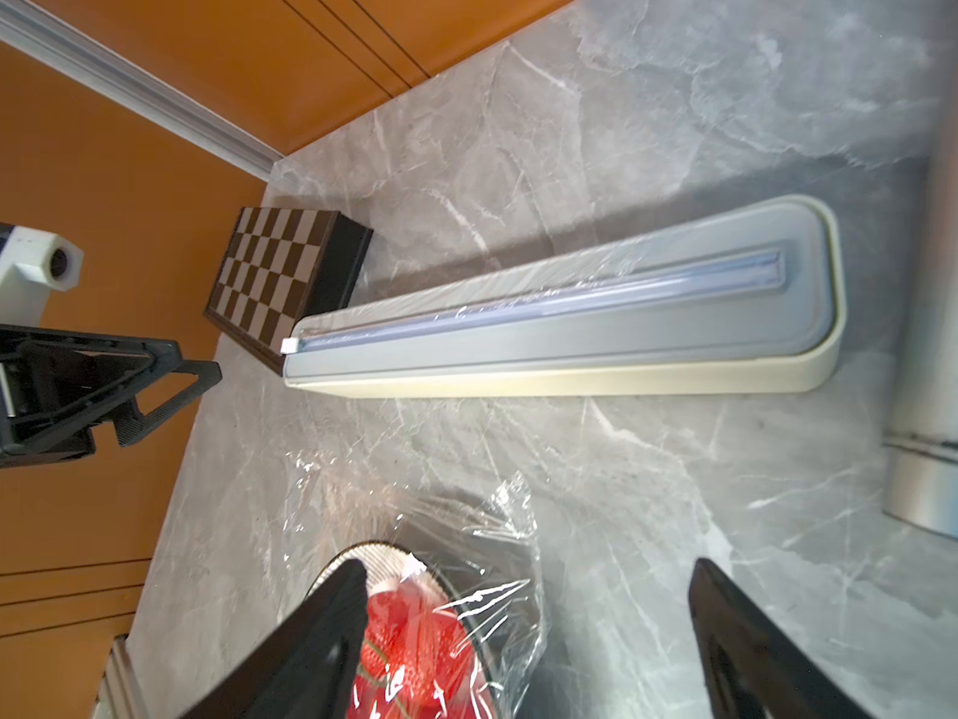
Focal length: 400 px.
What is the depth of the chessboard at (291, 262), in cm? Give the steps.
Actual size ~ 15.8 cm
Edge pixels: (257, 357), (311, 210)
Apparent size = sqrt((311 - 257)**2 + (357 - 210)**2) = 157 px
Depth = focal length * actual size / apparent size = 400 * 15.8 / 157 = 40.3 cm
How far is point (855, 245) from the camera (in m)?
0.171
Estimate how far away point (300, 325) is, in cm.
32.9
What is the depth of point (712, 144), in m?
0.221
